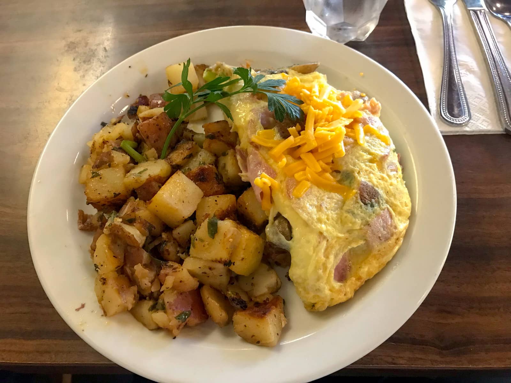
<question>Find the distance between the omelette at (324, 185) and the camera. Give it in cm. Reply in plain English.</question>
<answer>The range from the camera to the omelette at (324, 185) is 26.9 centimeters.</answer>
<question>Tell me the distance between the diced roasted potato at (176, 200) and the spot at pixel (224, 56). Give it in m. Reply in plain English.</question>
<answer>The direct distance between the diced roasted potato at (176, 200) and the spot at pixel (224, 56) works out to 0.156 meters.</answer>
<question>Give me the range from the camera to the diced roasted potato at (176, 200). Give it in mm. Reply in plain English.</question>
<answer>The z-distance from the camera to the diced roasted potato at (176, 200) is 290 millimeters.</answer>
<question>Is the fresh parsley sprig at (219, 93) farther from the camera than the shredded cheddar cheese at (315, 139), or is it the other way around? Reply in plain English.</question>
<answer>Comparing the fresh parsley sprig at (219, 93) with the shredded cheddar cheese at (315, 139), the object at greater depth is the fresh parsley sprig.</answer>
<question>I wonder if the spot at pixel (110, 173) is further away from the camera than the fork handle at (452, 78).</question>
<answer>No.</answer>
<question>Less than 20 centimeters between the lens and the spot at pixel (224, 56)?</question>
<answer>No.</answer>
